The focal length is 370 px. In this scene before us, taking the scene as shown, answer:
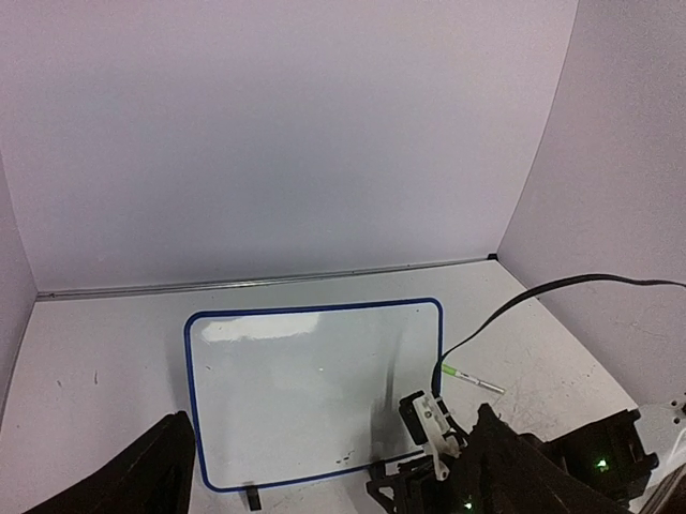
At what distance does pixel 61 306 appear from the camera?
54.3 centimetres

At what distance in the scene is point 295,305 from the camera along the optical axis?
0.675 meters

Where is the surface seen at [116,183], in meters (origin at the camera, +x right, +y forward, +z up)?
(-0.368, 0.536, 0.113)

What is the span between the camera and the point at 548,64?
0.685 m

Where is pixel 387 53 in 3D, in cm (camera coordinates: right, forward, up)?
(9.4, 57.0, 34.5)

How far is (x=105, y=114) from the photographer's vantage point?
470 millimetres

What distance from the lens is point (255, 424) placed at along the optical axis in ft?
1.161

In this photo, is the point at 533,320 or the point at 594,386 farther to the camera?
the point at 533,320

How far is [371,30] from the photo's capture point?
1.765 feet

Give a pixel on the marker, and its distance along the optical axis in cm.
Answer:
[465,377], 57.5 cm

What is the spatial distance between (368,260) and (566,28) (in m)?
0.759

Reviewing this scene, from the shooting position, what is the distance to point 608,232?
0.655 m

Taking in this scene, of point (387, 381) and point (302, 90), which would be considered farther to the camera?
point (302, 90)

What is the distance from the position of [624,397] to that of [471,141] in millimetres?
655

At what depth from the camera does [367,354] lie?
0.400m

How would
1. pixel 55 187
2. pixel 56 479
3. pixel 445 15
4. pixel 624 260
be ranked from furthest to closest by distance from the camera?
pixel 624 260, pixel 445 15, pixel 55 187, pixel 56 479

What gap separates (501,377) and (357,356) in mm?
355

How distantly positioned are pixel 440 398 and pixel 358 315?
4.97 inches
